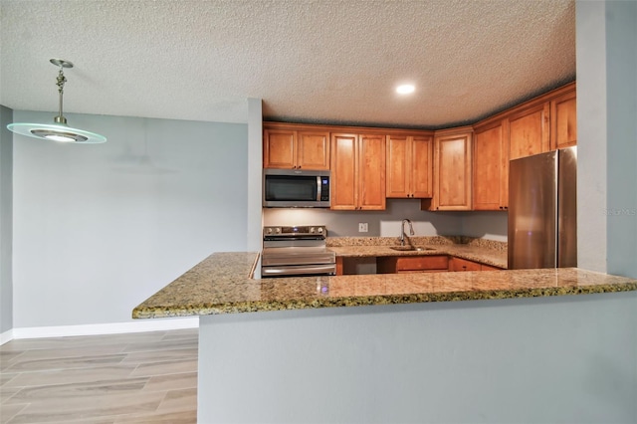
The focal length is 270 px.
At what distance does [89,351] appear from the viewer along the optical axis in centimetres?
264

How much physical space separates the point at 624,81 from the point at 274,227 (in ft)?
9.58

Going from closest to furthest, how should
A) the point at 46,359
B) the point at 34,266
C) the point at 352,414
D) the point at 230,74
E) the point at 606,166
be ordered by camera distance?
the point at 352,414 → the point at 606,166 → the point at 230,74 → the point at 46,359 → the point at 34,266

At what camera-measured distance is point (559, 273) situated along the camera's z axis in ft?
4.01

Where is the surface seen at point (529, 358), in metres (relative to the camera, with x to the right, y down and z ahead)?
(0.82, 0.57, 1.06)

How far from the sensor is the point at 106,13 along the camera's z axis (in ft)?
4.76

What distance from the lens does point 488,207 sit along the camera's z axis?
2.88 m

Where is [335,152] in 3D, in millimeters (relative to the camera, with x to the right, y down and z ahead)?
(204, -692, 3195)

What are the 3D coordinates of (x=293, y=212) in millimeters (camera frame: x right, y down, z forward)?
(-317, 6, 3418)

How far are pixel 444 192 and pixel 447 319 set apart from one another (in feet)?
8.40

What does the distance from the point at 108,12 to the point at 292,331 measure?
1854 millimetres

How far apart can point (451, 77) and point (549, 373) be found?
1989 mm

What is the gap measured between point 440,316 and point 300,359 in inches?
21.1

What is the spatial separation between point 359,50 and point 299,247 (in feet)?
7.08

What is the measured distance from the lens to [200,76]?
2133 millimetres

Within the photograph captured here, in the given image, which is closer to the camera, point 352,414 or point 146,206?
point 352,414

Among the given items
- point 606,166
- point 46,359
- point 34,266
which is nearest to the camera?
point 606,166

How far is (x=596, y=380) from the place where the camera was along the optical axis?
1117 mm

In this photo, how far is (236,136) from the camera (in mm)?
3393

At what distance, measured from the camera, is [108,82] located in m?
2.26

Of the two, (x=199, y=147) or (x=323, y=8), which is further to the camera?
(x=199, y=147)

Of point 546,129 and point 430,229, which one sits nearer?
point 546,129

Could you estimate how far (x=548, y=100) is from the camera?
221cm
